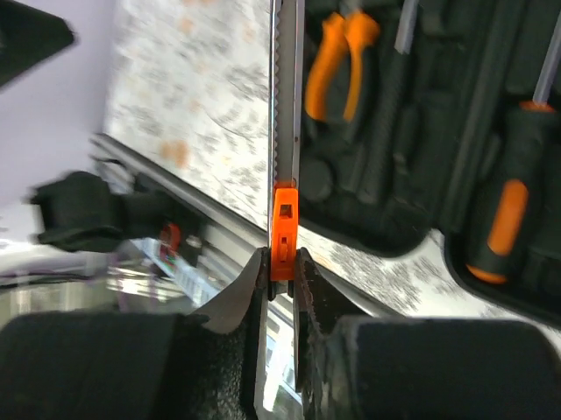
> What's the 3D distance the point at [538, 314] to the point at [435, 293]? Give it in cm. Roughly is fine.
7 cm.
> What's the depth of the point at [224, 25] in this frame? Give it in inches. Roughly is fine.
15 in.
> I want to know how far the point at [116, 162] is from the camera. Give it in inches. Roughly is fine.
23 in.
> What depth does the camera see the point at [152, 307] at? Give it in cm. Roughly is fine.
52 cm.
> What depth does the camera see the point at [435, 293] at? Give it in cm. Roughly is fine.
24 cm.
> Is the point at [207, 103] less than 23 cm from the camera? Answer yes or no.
No.
